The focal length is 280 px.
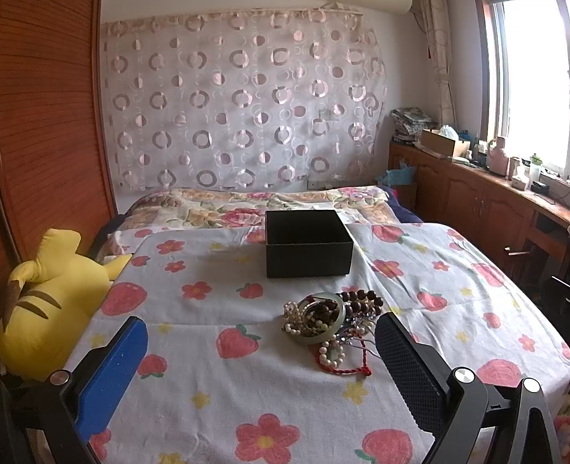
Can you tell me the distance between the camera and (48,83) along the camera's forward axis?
2.023ft

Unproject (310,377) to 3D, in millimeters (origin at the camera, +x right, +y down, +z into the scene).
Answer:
(28, 148, 261)

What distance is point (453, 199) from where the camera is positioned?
1624 millimetres

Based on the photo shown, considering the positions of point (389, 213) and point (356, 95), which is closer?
point (389, 213)

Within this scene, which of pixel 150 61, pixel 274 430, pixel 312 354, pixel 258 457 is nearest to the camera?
pixel 258 457

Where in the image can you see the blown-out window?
(559, 82)

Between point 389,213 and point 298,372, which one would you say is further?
point 389,213

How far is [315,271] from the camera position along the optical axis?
41.9cm

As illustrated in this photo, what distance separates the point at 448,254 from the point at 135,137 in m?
2.25

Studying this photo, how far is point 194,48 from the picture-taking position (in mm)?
1738

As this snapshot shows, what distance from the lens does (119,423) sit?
0.19m

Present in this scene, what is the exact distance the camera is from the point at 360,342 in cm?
30.4

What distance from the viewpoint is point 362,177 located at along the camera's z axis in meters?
2.40

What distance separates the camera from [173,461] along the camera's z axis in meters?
0.16

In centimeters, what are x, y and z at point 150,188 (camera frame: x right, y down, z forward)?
(-111.5, -36.9, 214.0)

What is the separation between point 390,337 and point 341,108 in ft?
7.63

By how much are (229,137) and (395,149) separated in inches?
55.32

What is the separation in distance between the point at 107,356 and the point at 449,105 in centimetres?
253.3
